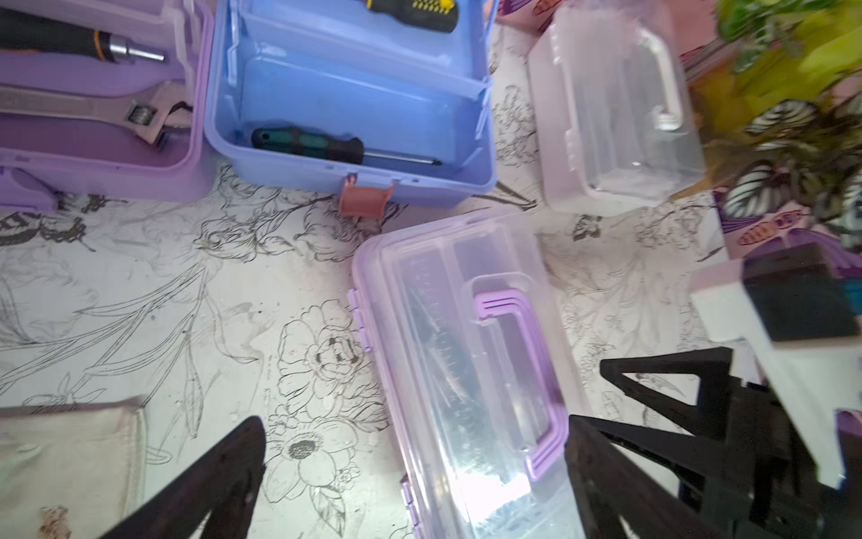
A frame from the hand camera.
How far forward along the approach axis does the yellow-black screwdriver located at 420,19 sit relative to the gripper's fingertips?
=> 31.5 cm
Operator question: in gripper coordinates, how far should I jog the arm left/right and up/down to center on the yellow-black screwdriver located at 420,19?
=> Right 0.2 cm; up 15.7 cm
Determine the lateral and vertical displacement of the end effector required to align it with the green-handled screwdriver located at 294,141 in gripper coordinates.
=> Left 12.1 cm; up 5.6 cm
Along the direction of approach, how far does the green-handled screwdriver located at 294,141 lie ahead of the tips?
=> 25.1 cm
